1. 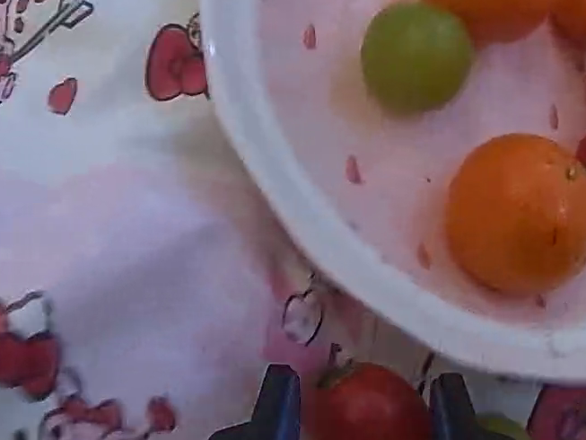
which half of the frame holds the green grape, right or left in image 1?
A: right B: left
A
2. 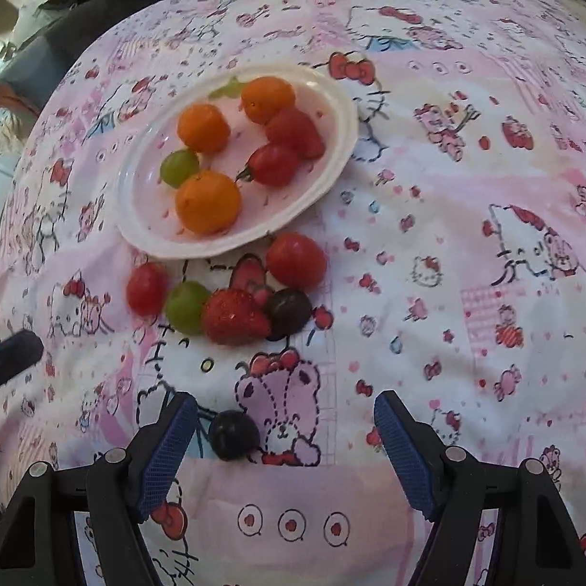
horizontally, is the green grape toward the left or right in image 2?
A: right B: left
B
